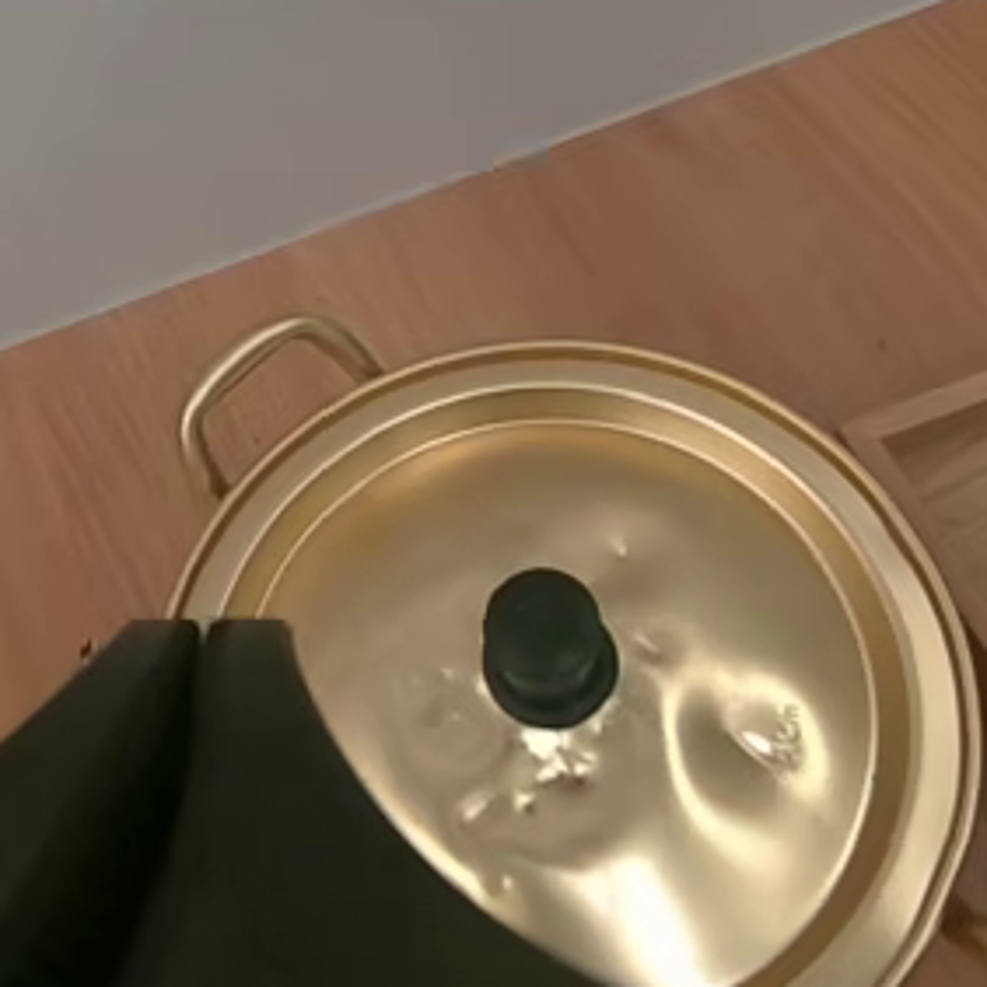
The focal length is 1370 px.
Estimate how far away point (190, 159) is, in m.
0.42
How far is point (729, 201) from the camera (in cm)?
44.1
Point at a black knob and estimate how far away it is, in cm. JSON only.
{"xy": [547, 645], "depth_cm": 26.0}
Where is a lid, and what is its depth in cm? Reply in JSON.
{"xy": [631, 656], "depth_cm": 28.2}
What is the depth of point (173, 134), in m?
0.41
